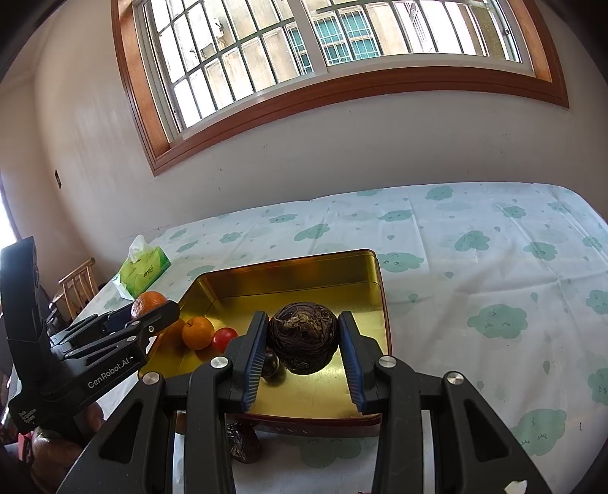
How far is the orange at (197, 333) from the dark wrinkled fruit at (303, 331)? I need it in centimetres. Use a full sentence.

Taking depth into account, the orange at (197, 333) and the dark wrinkled fruit at (303, 331) are 19.1 cm apart.

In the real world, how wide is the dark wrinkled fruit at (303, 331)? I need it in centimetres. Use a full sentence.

To fit around the dark wrinkled fruit at (303, 331), the fingers should spread 3.5 cm.

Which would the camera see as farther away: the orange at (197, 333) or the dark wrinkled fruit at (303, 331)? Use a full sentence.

Comparing the dark wrinkled fruit at (303, 331) and the orange at (197, 333), the more distant object is the orange.

